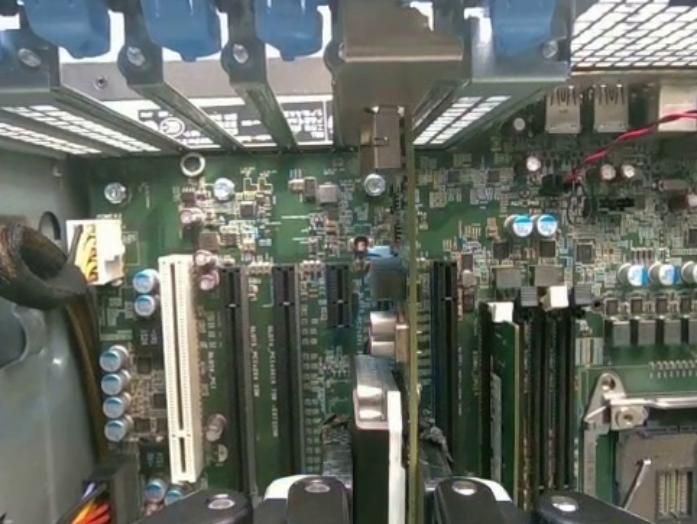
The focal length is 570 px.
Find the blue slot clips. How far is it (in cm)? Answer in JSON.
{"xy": [180, 7], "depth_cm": 9.6}
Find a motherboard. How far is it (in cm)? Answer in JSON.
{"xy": [569, 290], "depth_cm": 21.1}
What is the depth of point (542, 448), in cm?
22.8
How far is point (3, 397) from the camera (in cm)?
17.4
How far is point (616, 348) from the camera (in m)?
0.229
